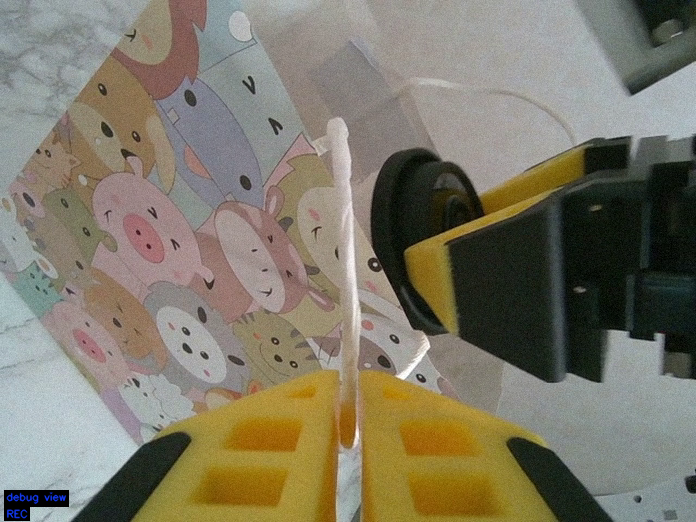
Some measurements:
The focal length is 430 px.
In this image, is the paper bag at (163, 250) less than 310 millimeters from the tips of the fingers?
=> yes
